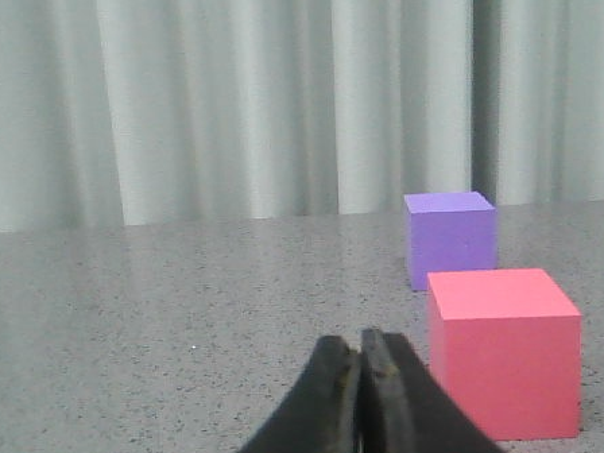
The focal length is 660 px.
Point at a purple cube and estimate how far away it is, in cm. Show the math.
Location: (452, 227)
Endpoints: (408, 242), (497, 238)
Apparent size = sqrt((497 - 408)^2 + (242 - 238)^2) = 89 px
True size: about 6.5 cm
Depth = focal length * true size / apparent size = 660 * 6.5 / 89 = 48.2 cm
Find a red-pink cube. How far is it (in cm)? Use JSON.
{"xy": [506, 328], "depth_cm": 28.8}
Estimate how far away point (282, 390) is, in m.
0.355
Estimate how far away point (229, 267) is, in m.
0.562
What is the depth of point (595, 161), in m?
0.748
